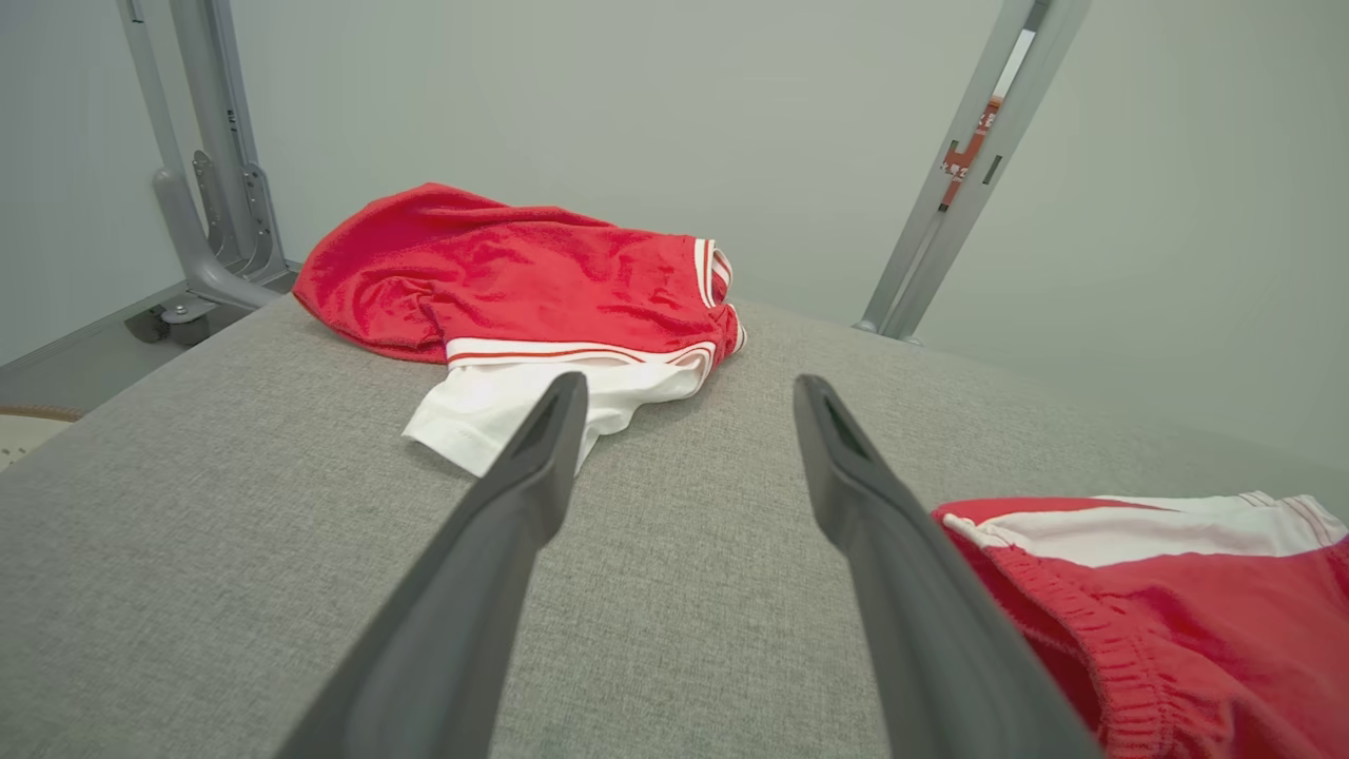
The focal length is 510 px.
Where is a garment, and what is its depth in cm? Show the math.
Position in the image: (522, 293)
Edges: (297, 298), (705, 377)
Size in the image = sqrt((705 - 297)**2 + (377 - 298)**2) = 416 px
Actual size ~ 24.4 cm
Depth = focal length * actual size / size in the image = 510 * 24.4 / 416 = 29.9 cm
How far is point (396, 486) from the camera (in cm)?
22.8
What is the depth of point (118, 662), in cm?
15.9
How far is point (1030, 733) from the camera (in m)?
0.05
